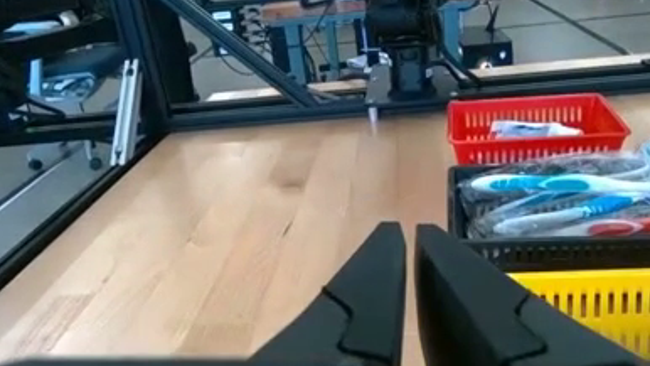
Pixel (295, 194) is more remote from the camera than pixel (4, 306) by 4.1 inches.
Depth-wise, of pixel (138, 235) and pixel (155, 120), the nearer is pixel (138, 235).
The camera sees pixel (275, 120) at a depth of 30.0 inches.
